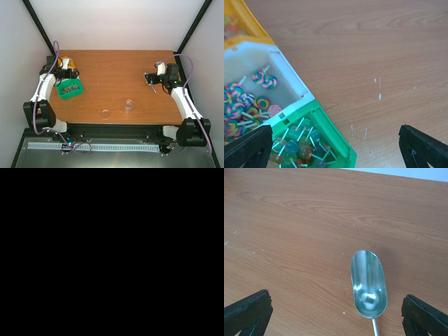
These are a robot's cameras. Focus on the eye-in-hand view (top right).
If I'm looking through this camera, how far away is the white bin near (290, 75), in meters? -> 0.231m or so.
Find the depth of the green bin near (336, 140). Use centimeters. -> About 22.1cm.
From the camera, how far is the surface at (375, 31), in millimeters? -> Somewhere near 349mm.
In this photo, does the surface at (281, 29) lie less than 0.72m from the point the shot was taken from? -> Yes.
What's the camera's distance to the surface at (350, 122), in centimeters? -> Approximately 27.5cm.
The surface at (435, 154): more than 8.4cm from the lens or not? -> No.
